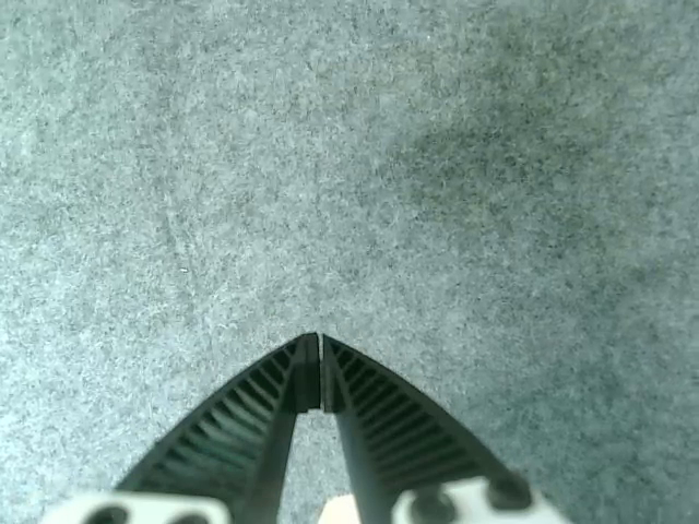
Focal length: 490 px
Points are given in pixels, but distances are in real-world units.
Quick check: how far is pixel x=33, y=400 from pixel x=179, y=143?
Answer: 15.9 cm
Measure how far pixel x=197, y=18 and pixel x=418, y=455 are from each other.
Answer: 23.6 cm
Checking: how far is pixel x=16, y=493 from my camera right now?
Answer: 26.8 cm
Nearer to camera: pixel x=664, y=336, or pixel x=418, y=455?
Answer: pixel x=418, y=455
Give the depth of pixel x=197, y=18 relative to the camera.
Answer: 24.3 cm
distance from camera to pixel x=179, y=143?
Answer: 24.5 cm
